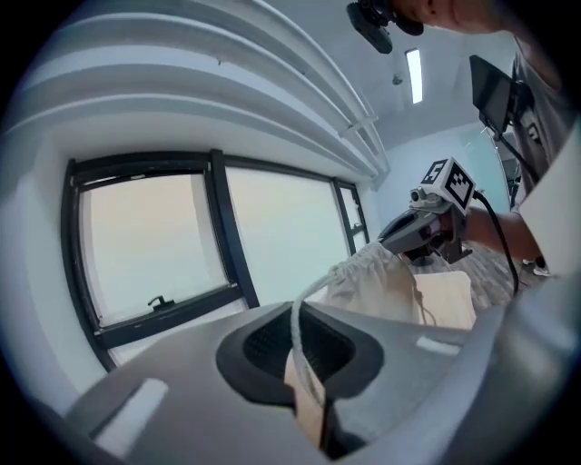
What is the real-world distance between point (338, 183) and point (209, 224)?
1857 millimetres

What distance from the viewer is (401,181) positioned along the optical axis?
2587 millimetres

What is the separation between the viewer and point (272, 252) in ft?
3.406

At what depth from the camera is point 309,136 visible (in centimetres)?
111.0

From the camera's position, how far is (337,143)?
1389 mm

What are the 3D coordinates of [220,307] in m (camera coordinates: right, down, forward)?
(-0.407, 0.413, 0.667)

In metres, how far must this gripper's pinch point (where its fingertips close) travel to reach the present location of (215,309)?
0.781

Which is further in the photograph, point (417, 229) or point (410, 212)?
point (410, 212)

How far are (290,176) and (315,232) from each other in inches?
25.46

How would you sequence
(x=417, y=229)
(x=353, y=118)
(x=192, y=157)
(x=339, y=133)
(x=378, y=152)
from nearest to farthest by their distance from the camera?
1. (x=417, y=229)
2. (x=192, y=157)
3. (x=353, y=118)
4. (x=339, y=133)
5. (x=378, y=152)

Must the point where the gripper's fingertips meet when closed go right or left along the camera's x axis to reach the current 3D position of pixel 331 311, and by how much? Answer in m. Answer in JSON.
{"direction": "right", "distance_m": 0.020}

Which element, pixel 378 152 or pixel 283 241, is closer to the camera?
pixel 283 241

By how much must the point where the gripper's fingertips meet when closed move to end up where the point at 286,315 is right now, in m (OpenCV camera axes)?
(-0.012, 0.008, -0.015)

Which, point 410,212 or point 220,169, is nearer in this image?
point 410,212

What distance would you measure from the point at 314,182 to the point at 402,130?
10.132 ft

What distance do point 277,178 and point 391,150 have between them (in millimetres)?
3272

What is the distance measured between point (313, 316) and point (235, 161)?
3.495ft

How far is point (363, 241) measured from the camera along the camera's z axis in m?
2.496

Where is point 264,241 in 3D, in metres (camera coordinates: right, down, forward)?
(-0.205, 0.050, 1.002)

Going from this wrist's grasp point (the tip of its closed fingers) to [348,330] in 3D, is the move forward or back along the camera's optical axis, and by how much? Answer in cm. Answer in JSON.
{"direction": "back", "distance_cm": 4.6}

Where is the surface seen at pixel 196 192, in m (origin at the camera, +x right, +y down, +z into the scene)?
(-0.573, -0.254, 0.704)

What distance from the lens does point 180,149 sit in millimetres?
600

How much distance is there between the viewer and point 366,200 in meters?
2.505

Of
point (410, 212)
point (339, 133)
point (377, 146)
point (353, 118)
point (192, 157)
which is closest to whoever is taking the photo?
point (410, 212)

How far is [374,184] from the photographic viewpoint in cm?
299.0

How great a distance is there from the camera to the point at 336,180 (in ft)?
6.355

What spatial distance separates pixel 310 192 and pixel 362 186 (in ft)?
5.312
